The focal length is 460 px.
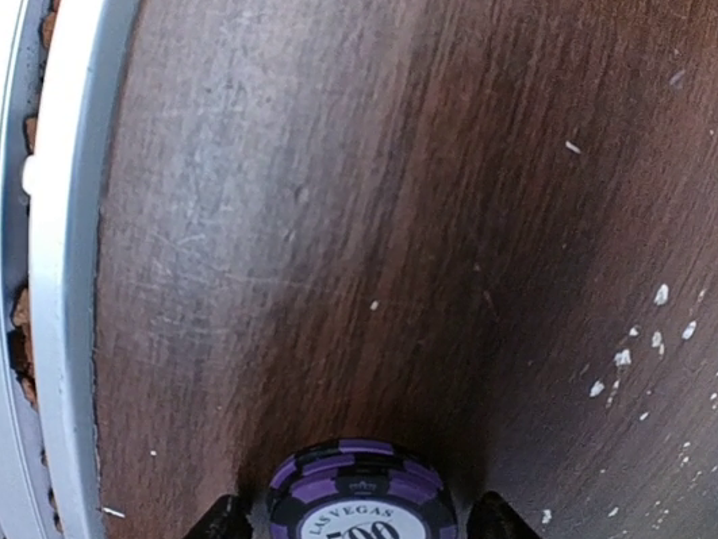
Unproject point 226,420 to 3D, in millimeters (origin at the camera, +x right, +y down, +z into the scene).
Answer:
(-27, 31, 87)

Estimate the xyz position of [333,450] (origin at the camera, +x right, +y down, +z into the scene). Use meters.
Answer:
(-0.005, 0.036, 0.087)

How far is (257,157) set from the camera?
70mm

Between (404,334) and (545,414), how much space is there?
36 millimetres

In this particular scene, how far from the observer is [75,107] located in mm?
65

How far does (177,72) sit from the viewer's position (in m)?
0.065

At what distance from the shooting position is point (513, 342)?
8.0 cm

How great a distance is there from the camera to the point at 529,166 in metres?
0.069

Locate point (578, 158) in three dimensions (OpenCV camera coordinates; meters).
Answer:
(0.036, -0.018, 0.068)

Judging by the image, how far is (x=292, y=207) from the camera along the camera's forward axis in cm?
7.2

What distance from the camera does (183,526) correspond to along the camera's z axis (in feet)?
0.332

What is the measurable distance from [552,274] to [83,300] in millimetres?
88

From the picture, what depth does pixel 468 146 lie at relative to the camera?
0.225 ft

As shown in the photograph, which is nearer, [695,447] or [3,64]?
[3,64]

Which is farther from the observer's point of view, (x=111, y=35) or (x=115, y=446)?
(x=115, y=446)

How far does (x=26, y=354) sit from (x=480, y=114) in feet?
0.357

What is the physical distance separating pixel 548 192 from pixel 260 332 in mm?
55

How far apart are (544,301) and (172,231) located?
0.217 feet

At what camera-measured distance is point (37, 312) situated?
7.9 centimetres

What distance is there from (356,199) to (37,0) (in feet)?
0.235
